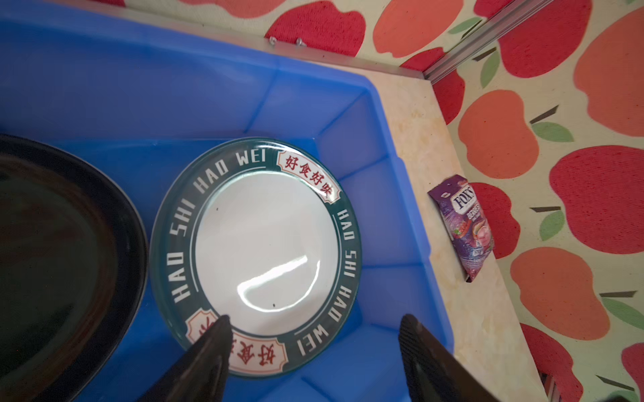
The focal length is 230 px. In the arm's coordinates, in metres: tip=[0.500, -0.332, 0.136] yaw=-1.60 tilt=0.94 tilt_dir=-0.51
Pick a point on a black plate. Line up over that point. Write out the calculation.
Black plate: at (52, 260)
Going straight down, the gripper lands at: (244, 305)
Offset right in the image: about -0.111 m
Offset up in the image: about 0.029 m
Image right, in the arm's axes = (cos(yaw), sin(yaw)) = (cos(-1.60), sin(-1.60)) = (-0.029, -1.000)
Image up, in the arm's axes = (-sin(yaw), cos(yaw)) = (1.000, -0.029)
Move = offset right * image right + offset up * image up = -0.111 * (-0.029, -1.000) + 0.029 * (1.000, -0.029) = (0.032, 0.110) m
Goal = tip + move = (0.500, -0.332) + (0.032, 0.110) = (0.532, -0.222) m
Length of the move = sqrt(0.032^2 + 0.110^2) = 0.115 m
Lined up already (within 0.02 m)? 0.115 >= 0.02, so no
